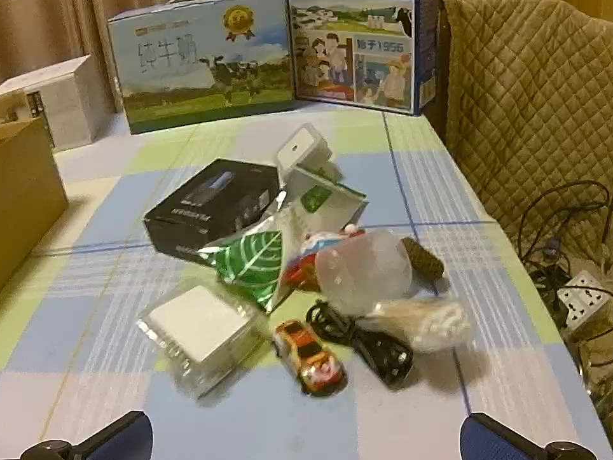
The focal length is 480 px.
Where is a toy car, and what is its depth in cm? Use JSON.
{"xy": [311, 357], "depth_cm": 32.2}
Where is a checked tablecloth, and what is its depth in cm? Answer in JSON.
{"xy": [103, 308], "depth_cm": 40.6}
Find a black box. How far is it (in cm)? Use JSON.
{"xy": [211, 205], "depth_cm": 43.8}
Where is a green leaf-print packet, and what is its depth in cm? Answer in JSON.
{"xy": [257, 262], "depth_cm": 39.3}
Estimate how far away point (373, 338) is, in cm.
33.1
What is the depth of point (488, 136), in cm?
77.9
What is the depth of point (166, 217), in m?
0.431
